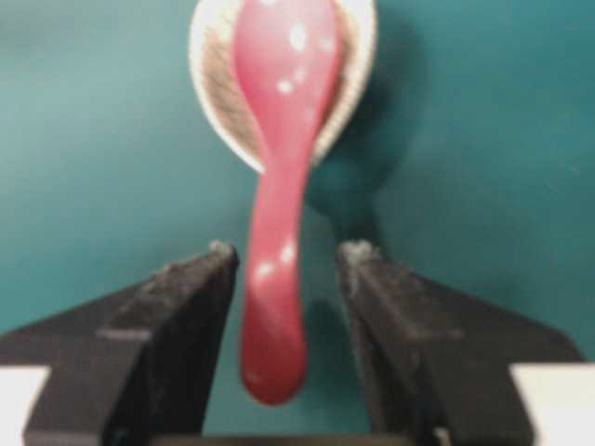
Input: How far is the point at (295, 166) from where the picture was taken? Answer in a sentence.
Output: The camera is separated from the point at (295, 166) by 0.176m.
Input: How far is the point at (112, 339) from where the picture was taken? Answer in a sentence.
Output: The camera is separated from the point at (112, 339) by 0.085m.
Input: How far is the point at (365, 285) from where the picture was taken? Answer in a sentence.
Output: The camera is separated from the point at (365, 285) by 0.117m.
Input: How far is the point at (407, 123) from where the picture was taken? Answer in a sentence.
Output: The camera is separated from the point at (407, 123) by 0.210m.
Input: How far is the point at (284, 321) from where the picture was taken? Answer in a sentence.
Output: The camera is separated from the point at (284, 321) by 0.156m.
